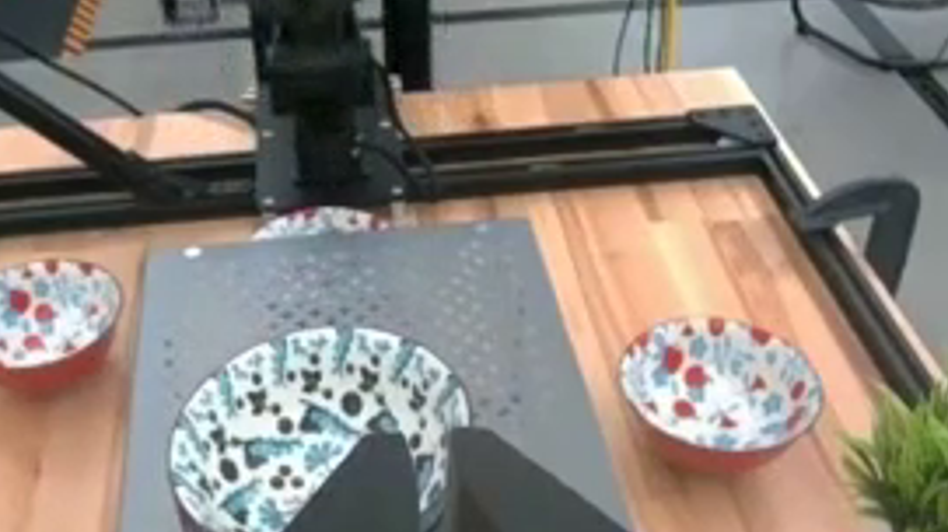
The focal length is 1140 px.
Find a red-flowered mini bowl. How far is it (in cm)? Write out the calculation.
Position in the image: (718, 383)
Edges: (627, 395), (820, 395)
Size in the image = 820 - 627 = 193 px
Actual size ≈ 11.5 cm
Distance = focal length × actual size / size in the image = 1140 × 11.5 / 193 = 67.9 cm
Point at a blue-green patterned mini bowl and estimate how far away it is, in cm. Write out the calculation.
Position in the image: (320, 386)
Edges: (169, 475), (469, 404)
Size in the image = √((469 - 169)² + (475 - 404)²) = 308 px
Actual size ≈ 12.1 cm
Distance = focal length × actual size / size in the image = 1140 × 12.1 / 308 = 44.8 cm
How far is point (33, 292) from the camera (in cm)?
84.1
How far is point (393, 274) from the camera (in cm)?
65.4
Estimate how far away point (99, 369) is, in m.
0.82
